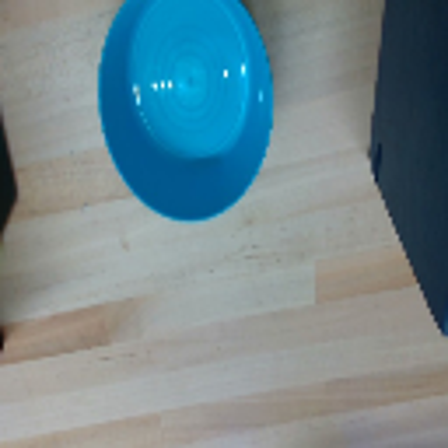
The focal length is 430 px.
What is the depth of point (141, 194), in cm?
32.0
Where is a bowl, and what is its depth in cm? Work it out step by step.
Position in the image: (190, 141)
Endpoints: (99, 110), (271, 110)
Apparent size = 271 - 99 = 172 px
Real size ≈ 12.4 cm
Distance from the camera = focal length × real size / apparent size = 430 × 12.4 / 172 = 31.0 cm
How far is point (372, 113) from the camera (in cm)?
34.0
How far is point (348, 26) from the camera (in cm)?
31.8
